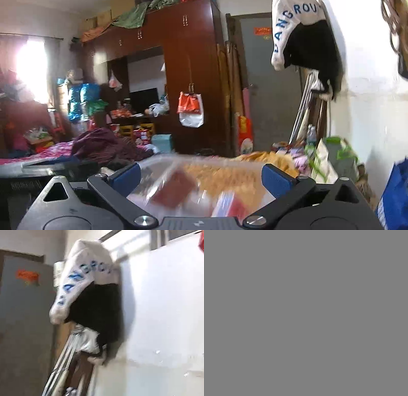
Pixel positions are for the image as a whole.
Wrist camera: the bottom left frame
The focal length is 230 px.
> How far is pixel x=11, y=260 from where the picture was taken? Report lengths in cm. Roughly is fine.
Looks like 258 cm.
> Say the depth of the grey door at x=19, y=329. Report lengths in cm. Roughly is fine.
About 252 cm.
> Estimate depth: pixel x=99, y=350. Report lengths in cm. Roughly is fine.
144 cm or so.
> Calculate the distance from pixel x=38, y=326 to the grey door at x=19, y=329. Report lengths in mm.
238 mm or so.
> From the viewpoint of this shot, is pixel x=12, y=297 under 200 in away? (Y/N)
Y.
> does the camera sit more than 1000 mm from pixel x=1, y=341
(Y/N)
Y.
